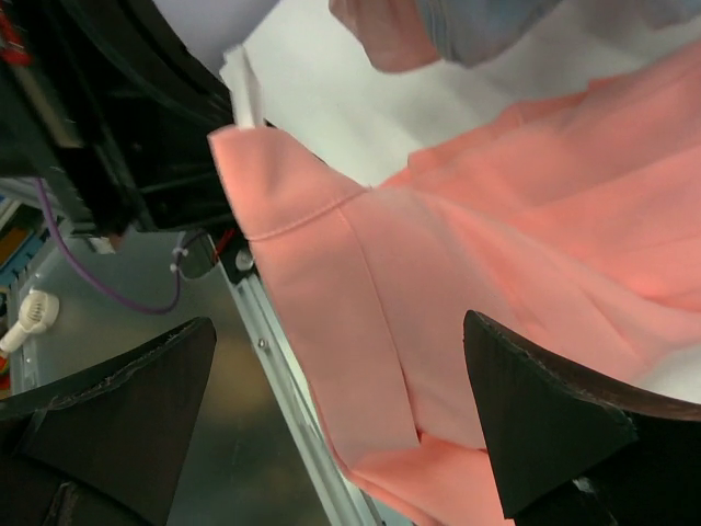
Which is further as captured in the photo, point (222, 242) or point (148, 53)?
point (222, 242)

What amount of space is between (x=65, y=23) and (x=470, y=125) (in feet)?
1.118

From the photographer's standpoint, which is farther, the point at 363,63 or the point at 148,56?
the point at 363,63

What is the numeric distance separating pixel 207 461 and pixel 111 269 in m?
0.368

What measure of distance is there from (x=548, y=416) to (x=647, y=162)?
28.3cm

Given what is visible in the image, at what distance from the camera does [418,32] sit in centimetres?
30.0

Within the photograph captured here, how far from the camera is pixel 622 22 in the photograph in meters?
0.356

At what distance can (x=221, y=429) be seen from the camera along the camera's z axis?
464mm

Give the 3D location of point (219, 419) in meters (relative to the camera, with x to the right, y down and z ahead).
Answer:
(-0.145, 0.167, 0.469)

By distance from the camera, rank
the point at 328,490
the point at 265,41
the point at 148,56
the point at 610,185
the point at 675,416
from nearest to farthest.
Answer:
the point at 675,416
the point at 148,56
the point at 610,185
the point at 328,490
the point at 265,41

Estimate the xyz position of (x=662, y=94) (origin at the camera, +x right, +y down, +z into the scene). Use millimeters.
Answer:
(226, -125, 313)

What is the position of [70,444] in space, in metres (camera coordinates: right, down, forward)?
(-0.048, 0.030, 0.073)

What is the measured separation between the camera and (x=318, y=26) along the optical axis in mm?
573

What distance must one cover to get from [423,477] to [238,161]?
0.780ft

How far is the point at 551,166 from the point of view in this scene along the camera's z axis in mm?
340

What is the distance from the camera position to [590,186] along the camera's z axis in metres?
0.311

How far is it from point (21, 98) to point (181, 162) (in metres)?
0.058

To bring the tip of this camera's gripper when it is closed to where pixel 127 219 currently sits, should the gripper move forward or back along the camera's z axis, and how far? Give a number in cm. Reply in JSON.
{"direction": "forward", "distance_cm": 4.2}

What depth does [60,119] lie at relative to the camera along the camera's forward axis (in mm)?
153

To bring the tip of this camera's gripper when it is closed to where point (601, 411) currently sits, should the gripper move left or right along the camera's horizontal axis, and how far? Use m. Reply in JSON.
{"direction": "right", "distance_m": 0.044}

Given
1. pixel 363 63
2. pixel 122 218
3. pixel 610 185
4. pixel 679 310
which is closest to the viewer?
pixel 122 218

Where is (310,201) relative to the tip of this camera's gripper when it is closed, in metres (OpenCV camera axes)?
(-0.012, -0.046, 0.029)

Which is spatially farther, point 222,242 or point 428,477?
point 222,242

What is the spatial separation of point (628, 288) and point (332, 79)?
1.331 feet

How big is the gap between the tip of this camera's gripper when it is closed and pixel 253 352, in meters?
0.345

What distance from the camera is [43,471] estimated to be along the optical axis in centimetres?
6.7

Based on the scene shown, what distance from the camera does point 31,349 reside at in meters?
0.716
